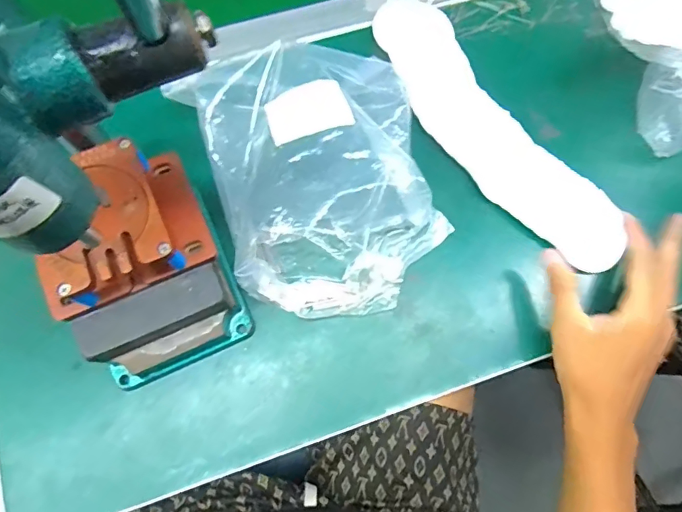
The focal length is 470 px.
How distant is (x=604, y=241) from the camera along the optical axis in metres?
0.392

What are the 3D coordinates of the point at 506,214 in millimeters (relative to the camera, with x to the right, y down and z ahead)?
(142, -36, 405)

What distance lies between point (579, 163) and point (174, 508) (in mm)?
523

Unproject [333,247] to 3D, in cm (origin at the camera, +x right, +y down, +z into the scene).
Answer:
(-0.6, -0.7, 39.7)

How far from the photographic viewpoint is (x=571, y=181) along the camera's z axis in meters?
0.404

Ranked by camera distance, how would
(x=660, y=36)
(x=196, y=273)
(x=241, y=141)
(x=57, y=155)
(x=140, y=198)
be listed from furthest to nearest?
(x=660, y=36) → (x=241, y=141) → (x=196, y=273) → (x=140, y=198) → (x=57, y=155)

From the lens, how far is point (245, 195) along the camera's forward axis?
0.376m

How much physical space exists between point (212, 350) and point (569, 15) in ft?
1.510

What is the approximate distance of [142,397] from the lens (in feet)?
1.182

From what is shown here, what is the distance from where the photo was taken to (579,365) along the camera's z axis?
34.0cm

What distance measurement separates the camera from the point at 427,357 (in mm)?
375

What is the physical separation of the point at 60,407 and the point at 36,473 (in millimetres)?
47

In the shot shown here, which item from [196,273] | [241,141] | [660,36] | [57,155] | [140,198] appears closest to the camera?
[57,155]

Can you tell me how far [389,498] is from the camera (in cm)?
48.6

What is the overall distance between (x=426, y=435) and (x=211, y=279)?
0.983 ft

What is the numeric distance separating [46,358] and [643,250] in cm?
46.2

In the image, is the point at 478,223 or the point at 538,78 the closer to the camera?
the point at 478,223

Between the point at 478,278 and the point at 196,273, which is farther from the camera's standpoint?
the point at 478,278

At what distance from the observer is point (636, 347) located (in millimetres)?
327

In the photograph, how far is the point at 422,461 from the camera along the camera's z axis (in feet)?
1.612

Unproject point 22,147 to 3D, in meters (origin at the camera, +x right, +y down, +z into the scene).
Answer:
(-0.110, -0.038, 0.163)

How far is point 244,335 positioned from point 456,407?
0.884 ft

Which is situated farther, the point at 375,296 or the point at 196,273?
the point at 375,296
